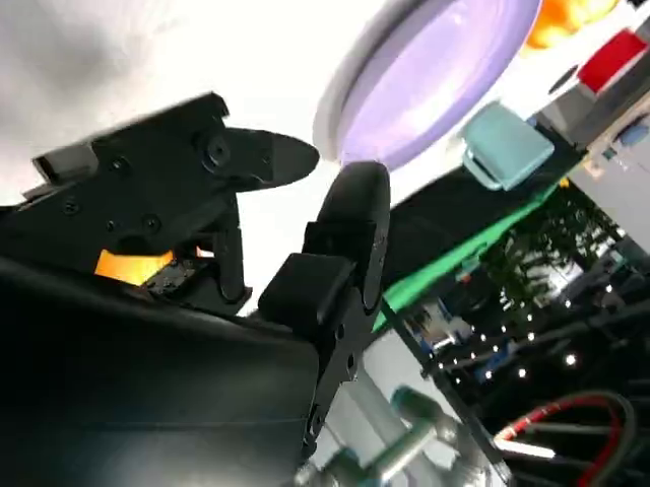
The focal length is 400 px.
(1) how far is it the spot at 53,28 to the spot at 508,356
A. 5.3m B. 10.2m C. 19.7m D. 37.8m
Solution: A.
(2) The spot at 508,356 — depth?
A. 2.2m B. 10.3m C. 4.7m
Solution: C.
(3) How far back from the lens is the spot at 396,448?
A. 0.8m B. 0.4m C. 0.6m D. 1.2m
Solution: D.
